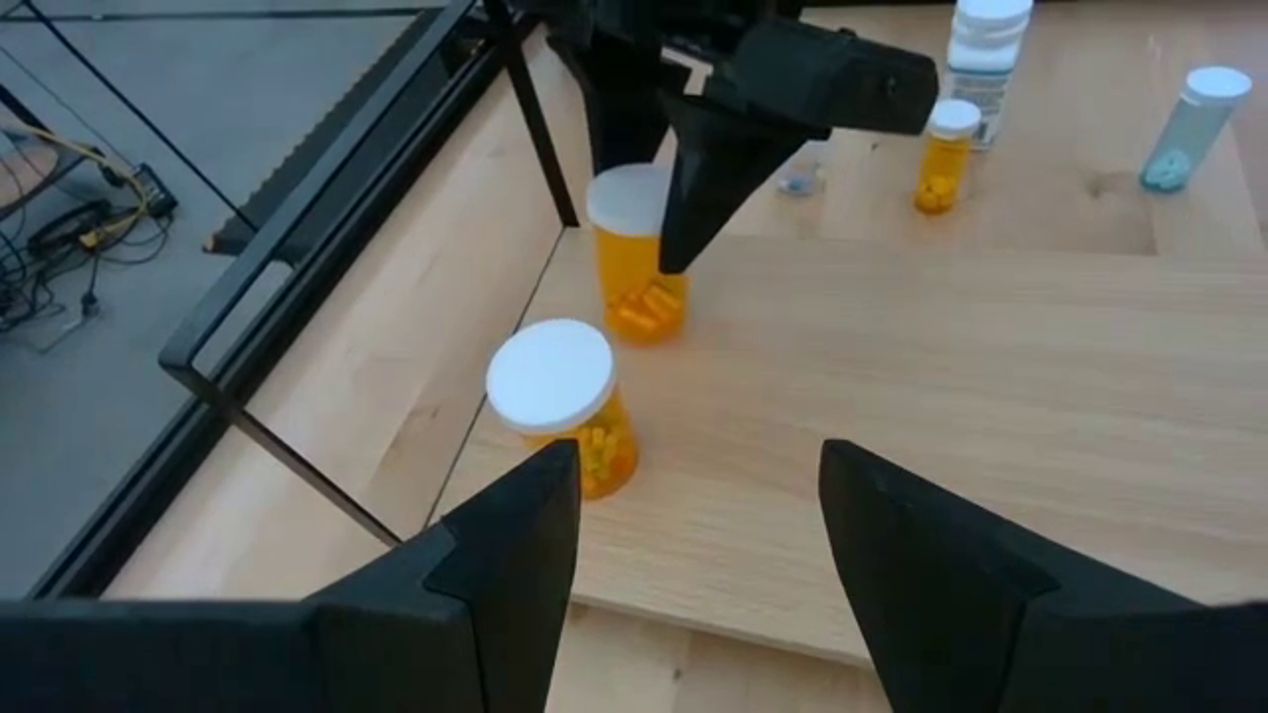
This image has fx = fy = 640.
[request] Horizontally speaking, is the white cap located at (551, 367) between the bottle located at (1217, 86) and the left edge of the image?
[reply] yes
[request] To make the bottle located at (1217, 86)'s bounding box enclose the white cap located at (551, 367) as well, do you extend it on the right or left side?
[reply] left
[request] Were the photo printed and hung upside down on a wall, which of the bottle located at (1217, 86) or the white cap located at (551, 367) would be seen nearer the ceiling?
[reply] the white cap
